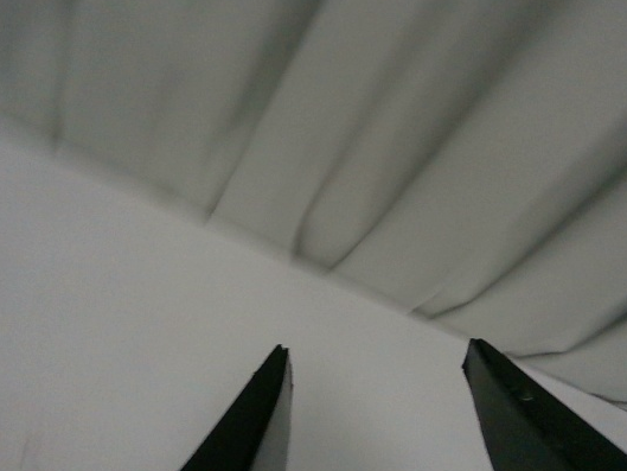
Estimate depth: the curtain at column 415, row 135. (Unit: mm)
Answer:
321 millimetres.
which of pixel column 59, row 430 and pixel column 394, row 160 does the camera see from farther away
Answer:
Pixel column 394, row 160.
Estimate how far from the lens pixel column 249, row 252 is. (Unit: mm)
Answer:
426 millimetres.
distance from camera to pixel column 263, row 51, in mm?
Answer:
324 millimetres.
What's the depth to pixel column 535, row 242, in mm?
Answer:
339 millimetres.
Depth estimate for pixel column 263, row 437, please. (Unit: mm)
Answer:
74 millimetres.
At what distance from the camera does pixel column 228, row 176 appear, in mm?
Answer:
408 millimetres.
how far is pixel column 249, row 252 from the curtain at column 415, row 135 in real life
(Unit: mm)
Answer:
184 millimetres.
